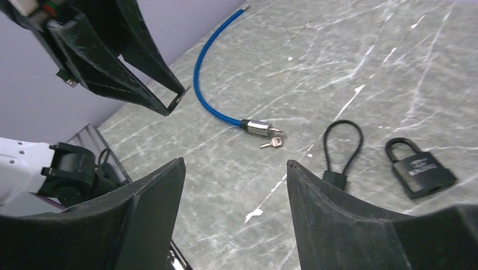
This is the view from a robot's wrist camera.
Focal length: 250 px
Query: In a mirror-image copy of this photo, is the key seen at (276, 142) to the right or left of the black padlock seen at (425, 177)?
Result: Right.
Query: If the gripper moved left, as seen from its wrist camera, would that carry it toward the black padlock seen at (425, 177)?
Result: No.
